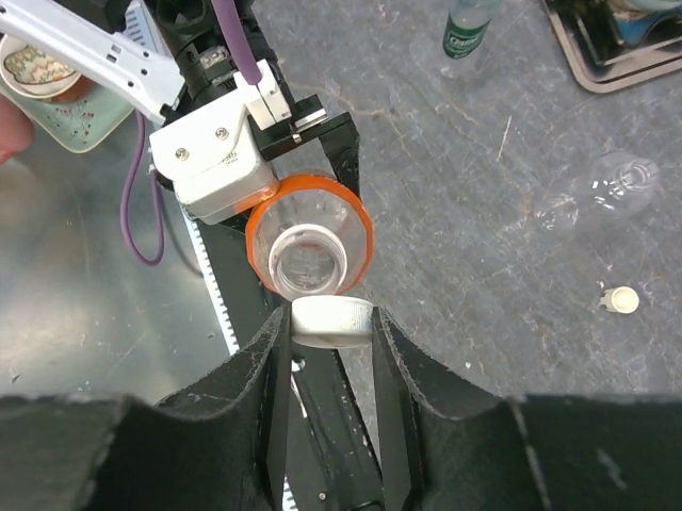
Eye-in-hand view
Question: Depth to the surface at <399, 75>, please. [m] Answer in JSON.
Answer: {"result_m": 0.585}

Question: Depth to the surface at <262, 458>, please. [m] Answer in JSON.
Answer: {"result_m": 0.069}

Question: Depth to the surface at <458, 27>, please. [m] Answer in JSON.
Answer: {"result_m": 0.468}

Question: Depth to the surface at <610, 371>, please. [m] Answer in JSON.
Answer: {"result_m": 0.524}

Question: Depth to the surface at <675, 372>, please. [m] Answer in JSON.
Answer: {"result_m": 0.520}

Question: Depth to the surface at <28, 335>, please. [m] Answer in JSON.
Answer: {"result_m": 0.562}

